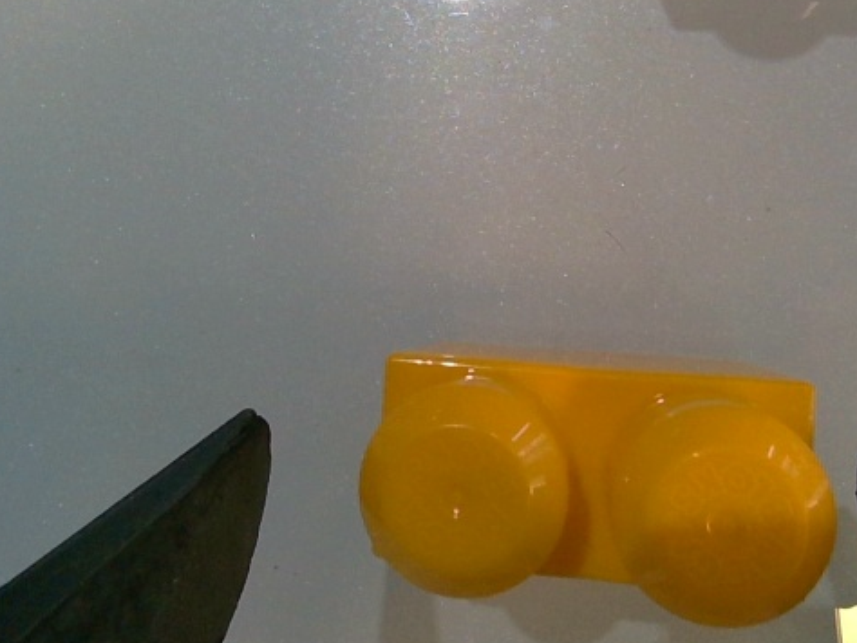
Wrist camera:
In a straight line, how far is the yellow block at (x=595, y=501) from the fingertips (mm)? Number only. 10
